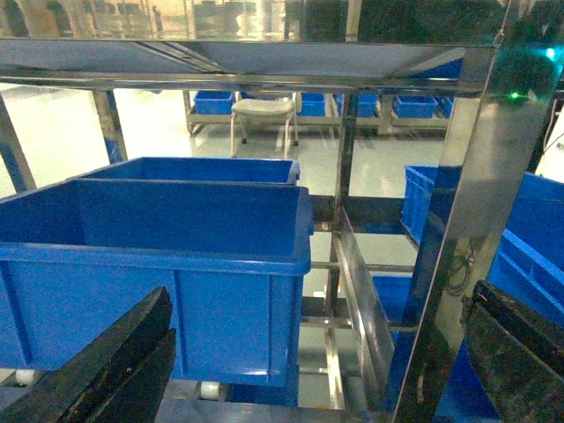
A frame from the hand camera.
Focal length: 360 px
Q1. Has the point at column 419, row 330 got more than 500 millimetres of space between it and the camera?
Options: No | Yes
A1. No

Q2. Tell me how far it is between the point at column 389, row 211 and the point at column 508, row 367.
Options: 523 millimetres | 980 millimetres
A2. 980 millimetres

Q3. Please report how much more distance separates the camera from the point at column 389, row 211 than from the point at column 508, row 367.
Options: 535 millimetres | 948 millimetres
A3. 948 millimetres

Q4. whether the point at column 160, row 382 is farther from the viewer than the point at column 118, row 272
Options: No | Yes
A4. No

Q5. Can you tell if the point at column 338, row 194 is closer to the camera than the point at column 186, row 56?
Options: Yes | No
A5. No

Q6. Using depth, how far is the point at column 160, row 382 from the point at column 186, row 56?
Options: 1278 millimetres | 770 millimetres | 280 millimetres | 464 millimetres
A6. 280 millimetres

